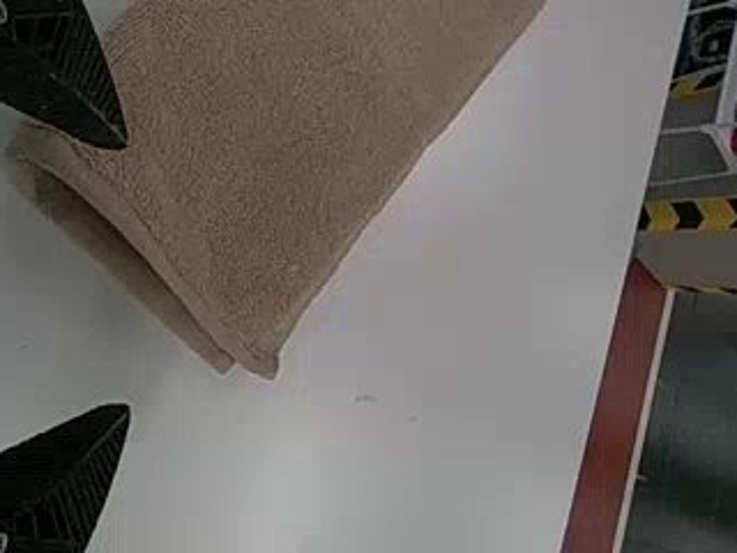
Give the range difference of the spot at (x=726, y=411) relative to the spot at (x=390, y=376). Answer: approximately 3.38 m
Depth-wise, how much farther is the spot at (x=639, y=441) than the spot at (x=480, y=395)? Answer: approximately 2.31 m
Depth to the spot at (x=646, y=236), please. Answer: approximately 2.37 m
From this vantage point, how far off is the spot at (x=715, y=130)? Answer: approximately 1.83 m
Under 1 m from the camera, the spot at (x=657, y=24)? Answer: yes
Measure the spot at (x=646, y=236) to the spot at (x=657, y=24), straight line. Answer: approximately 2.00 m
